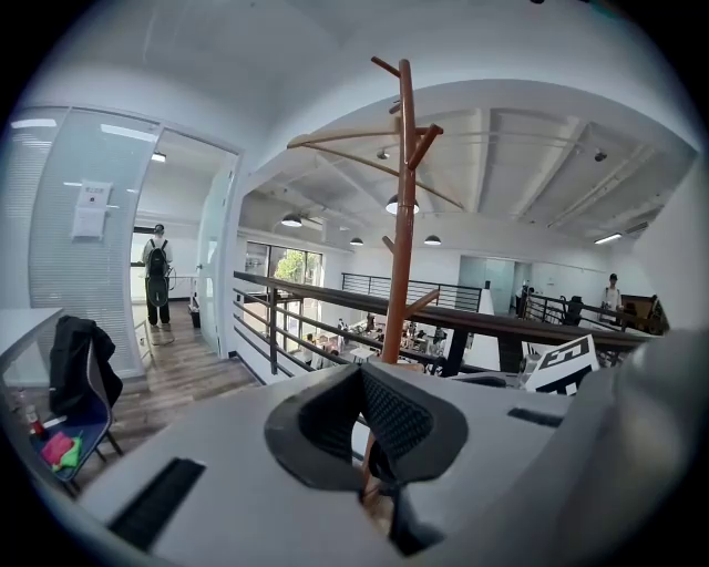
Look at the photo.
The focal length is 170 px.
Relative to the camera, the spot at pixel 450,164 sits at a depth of 2.89 m.
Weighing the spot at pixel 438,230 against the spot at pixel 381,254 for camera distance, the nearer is the spot at pixel 438,230.
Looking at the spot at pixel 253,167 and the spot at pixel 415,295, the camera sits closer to the spot at pixel 253,167.
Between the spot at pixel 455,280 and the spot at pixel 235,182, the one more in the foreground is the spot at pixel 235,182.
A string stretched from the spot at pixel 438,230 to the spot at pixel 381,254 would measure 2.30 m.
